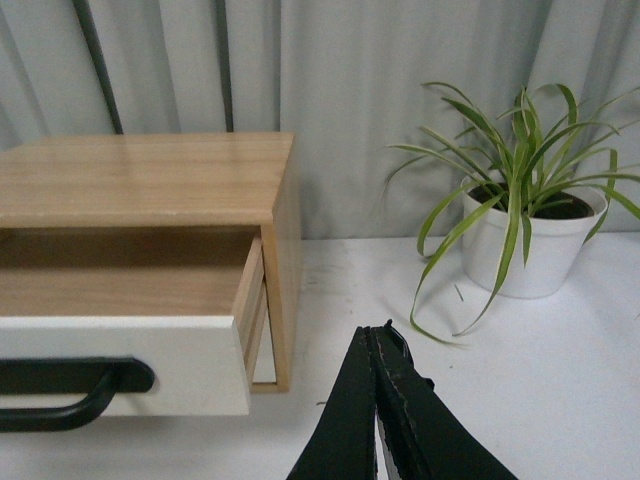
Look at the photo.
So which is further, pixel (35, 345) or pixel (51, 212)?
pixel (51, 212)
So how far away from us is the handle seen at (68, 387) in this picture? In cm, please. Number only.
23.3
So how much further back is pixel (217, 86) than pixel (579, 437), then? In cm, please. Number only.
16.2
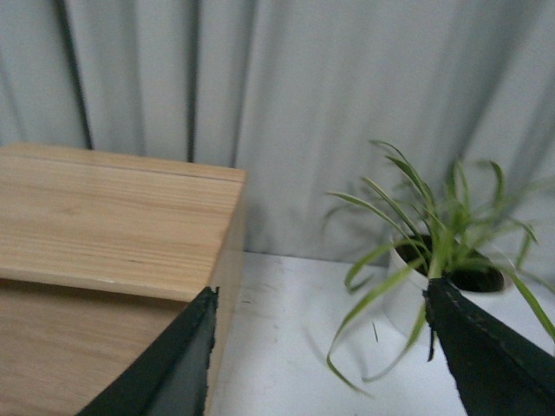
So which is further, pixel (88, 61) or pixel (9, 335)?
pixel (88, 61)
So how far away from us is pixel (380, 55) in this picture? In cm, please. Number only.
46.4
